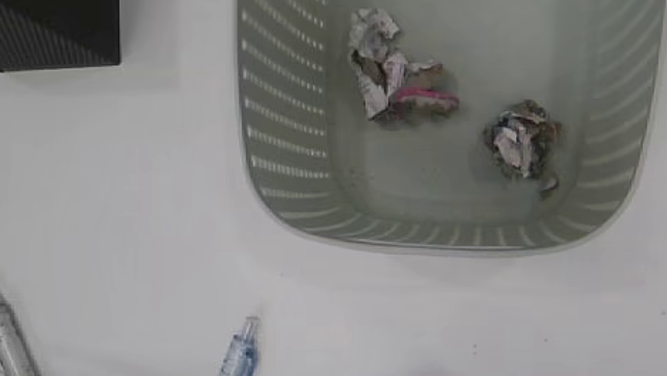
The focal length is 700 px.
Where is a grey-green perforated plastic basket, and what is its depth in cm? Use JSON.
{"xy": [559, 33], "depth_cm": 33.4}
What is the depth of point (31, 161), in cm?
37.9
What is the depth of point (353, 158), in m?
0.351
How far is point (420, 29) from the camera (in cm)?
34.5
